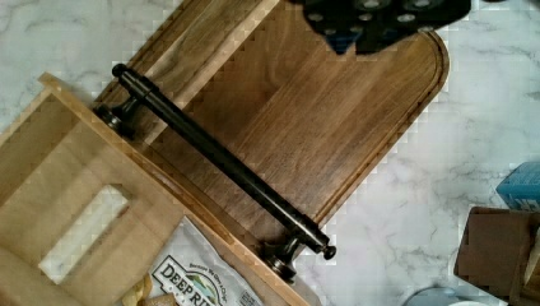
Planning a pinch grasp on the butter: how wide is it, in mm?
Answer:
about 29 mm
How long is the butter in reality, in mm?
Answer:
about 118 mm
